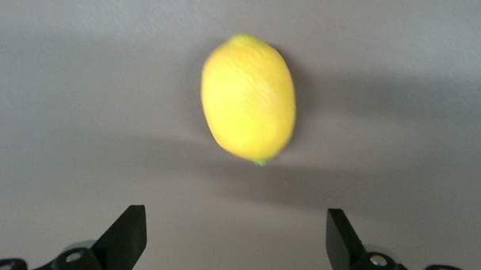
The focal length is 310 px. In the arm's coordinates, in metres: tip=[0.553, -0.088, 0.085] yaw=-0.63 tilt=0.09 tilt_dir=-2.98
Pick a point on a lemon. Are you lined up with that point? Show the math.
Lemon: pixel (247, 87)
Spot straight below the gripper: (250, 164)
Error right in the picture ≈ 0.005 m
Error up in the picture ≈ 0.071 m
Picture right, in the arm's axes = (cos(yaw), sin(yaw)) = (cos(-0.63), sin(-0.63)) = (0.808, -0.589)
Picture up, in the arm's axes = (-sin(yaw), cos(yaw)) = (0.589, 0.808)
Move = error right × picture right + error up × picture up = 0.005 × (0.808, -0.589) + 0.071 × (0.589, 0.808) = (0.046, 0.054) m
Goal = tip + move = (0.553, -0.088) + (0.046, 0.054) = (0.599, -0.034) m
Length of the move = √(0.046² + 0.054²) = 0.071 m
Lined up (within 0.02 m)? 0.071 ≥ 0.02, so no
